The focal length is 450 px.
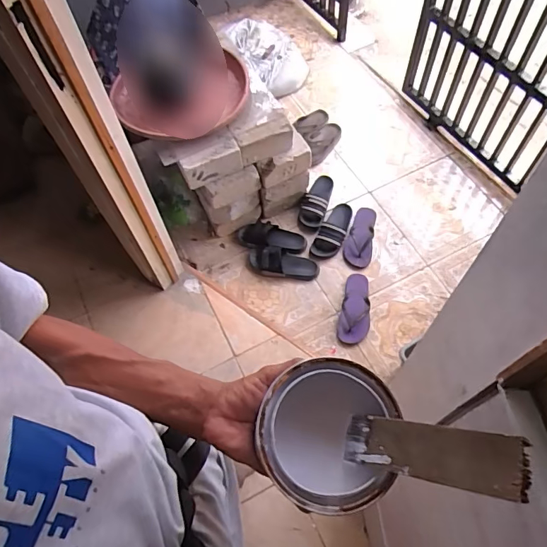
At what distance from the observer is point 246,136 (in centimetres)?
149.1

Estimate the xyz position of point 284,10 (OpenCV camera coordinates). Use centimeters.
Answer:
(6.0, -144.8, 246.4)

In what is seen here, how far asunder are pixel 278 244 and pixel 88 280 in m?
0.724

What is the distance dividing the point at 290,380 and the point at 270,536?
1100mm

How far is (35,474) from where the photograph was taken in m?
0.237

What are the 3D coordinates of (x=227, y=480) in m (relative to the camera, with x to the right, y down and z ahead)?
(-0.054, 0.242, 0.525)

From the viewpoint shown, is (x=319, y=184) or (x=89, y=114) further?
(x=319, y=184)

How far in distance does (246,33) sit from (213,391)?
2194mm

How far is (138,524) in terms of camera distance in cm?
32.3

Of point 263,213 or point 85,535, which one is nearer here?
point 85,535

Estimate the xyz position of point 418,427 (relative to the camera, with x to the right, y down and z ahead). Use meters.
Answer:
(0.095, 0.101, 0.295)

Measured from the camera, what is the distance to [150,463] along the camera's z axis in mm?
362

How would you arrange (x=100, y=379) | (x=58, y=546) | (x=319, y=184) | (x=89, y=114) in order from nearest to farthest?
(x=58, y=546), (x=100, y=379), (x=89, y=114), (x=319, y=184)

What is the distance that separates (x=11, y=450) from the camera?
229mm

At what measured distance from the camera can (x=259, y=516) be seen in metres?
1.256

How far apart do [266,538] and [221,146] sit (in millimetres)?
1182

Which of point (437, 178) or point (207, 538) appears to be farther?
point (437, 178)

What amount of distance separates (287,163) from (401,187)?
1.851 ft

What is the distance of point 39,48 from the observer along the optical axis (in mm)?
807

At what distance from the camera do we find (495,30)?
1.497 meters

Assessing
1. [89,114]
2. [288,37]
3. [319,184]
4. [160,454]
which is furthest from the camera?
[288,37]

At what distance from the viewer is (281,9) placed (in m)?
2.482

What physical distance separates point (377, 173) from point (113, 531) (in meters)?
1.776
